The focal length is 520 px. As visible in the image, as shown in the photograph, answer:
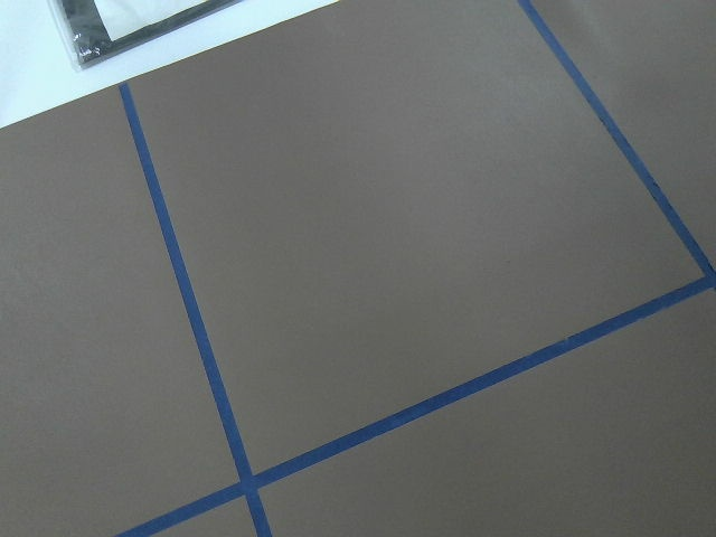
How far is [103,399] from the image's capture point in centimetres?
41.6

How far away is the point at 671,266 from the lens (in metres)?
0.423

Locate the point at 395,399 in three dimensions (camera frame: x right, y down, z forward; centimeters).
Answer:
(2.9, 9.9, 40.2)

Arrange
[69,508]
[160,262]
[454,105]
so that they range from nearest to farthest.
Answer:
[69,508], [160,262], [454,105]

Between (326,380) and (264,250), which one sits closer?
(326,380)

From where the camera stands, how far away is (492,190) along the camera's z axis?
455 mm

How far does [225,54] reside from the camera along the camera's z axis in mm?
520

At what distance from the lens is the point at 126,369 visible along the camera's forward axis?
42.3cm

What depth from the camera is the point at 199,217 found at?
1.521ft

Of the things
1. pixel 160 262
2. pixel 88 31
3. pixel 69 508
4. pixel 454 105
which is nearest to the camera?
pixel 69 508

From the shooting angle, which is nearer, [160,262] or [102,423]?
[102,423]

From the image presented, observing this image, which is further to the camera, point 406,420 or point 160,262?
point 160,262

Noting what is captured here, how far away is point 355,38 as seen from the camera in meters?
0.517

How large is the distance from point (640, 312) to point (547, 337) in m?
0.077

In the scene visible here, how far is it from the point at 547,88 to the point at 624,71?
0.247ft

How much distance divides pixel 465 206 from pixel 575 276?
10.7 cm

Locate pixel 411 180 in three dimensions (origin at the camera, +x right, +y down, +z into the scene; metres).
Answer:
(0.047, -0.081, 0.463)

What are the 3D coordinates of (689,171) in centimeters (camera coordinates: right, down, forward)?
(28.7, -8.7, 44.9)

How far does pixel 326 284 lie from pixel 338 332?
0.139 ft

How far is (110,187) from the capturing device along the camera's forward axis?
0.479 m

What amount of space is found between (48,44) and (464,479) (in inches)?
28.19

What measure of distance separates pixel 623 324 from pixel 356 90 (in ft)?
1.031

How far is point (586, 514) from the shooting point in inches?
14.53
